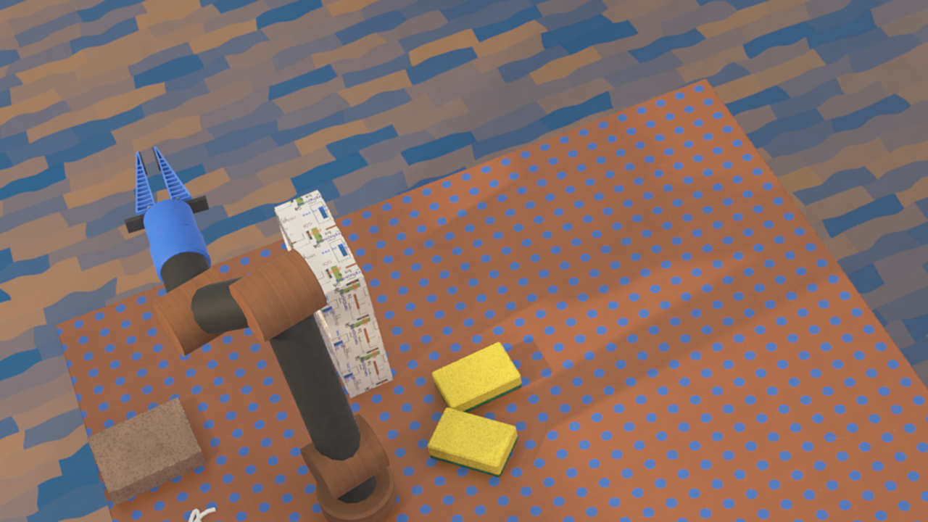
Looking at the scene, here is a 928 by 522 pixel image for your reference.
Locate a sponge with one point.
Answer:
[473, 442]

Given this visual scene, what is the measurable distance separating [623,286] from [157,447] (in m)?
0.633

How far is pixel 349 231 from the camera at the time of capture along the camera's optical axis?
236.0cm

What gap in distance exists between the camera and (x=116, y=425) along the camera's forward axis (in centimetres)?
216.8

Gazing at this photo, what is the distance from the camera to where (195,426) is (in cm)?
218.6

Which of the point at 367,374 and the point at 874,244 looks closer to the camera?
the point at 367,374

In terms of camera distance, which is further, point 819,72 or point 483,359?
point 819,72

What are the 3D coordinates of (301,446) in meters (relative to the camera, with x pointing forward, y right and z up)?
(2.145, -0.203, -0.232)

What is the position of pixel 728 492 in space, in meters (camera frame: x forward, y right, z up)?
(2.023, 0.312, -0.274)

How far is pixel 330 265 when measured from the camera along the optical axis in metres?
2.045

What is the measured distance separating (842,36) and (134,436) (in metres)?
1.939

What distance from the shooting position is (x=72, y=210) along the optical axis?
3499mm

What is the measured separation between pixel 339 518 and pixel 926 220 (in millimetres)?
1584

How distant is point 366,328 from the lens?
2.096 m

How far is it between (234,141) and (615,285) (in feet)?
4.964

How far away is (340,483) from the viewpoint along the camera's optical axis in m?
1.980

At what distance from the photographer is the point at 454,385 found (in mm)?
2142
